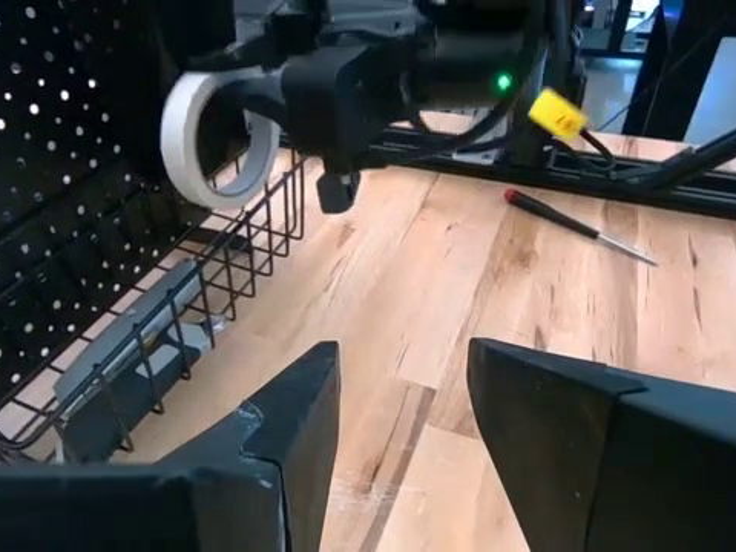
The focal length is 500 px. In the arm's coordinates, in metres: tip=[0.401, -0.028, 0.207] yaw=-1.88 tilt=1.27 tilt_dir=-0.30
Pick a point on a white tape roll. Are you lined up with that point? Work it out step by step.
White tape roll: pixel (213, 138)
Spot straight below the gripper: below the image
Error right in the image ≈ -0.114 m
Error up in the image ≈ 0.256 m
Image right, in the arm's axes = (cos(yaw), sin(yaw)) = (cos(-1.88), sin(-1.88)) = (-0.304, -0.953)
Image up, in the arm's axes = (-sin(yaw), cos(yaw)) = (0.953, -0.304)
Move = error right × image right + error up × image up = -0.114 × (-0.304, -0.953) + 0.256 × (0.953, -0.304) = (0.279, 0.031) m
Target = tip + move = (0.401, -0.028) + (0.279, 0.031) = (0.680, 0.003) m
Length of the move = √(0.279² + 0.031²) = 0.281 m
Lined up (within 0.02 m)? 0.281 ≥ 0.02, so no
